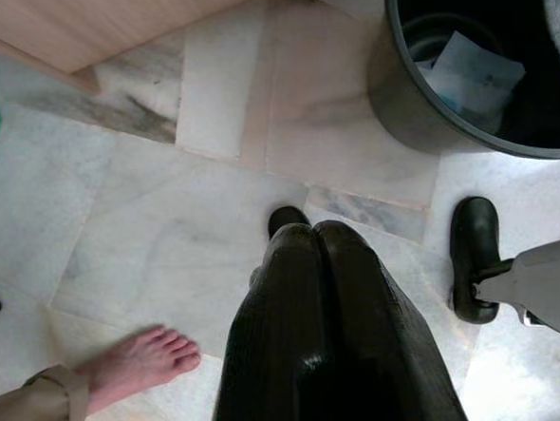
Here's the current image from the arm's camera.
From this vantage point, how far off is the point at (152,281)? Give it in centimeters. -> approx. 64.2 centimeters
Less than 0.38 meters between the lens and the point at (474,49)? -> no
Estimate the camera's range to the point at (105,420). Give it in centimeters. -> approx. 65.0 centimeters
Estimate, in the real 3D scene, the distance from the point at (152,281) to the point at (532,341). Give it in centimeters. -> approx. 61.4 centimeters
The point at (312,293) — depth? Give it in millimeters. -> approx. 63 millimeters
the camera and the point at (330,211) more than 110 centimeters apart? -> no
